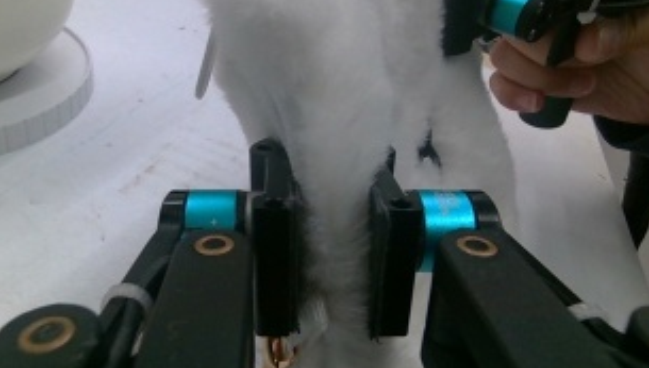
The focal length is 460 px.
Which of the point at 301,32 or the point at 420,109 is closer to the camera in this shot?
the point at 301,32

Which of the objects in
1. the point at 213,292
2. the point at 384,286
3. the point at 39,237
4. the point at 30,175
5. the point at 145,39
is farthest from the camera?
the point at 145,39

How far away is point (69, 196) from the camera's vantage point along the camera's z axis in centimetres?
19.9

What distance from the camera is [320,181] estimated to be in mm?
94

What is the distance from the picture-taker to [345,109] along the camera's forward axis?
3.74 inches

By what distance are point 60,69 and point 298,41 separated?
0.698 feet

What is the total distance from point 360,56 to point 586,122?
1.373 ft

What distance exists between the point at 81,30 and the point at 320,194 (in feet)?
1.026

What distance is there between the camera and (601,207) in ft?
1.095

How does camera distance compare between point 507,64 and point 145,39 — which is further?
point 145,39

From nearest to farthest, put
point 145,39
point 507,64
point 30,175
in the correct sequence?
point 30,175 < point 507,64 < point 145,39

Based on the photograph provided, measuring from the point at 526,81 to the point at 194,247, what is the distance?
20.0 cm

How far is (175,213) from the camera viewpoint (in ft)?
0.284

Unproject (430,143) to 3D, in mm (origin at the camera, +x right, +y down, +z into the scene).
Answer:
(34, -13, 152)

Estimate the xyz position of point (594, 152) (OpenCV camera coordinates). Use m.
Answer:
(0.223, -0.027, 0.407)

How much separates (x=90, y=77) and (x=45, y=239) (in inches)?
4.86

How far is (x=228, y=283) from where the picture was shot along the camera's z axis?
64 millimetres

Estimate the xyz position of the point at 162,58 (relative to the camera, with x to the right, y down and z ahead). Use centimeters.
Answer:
(-11.9, -9.2, 32.5)

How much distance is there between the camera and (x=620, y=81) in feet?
0.794

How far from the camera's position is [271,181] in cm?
8.8

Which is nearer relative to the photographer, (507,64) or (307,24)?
(307,24)

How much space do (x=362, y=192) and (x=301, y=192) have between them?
0.042ft

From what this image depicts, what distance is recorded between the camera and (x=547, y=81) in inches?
8.64
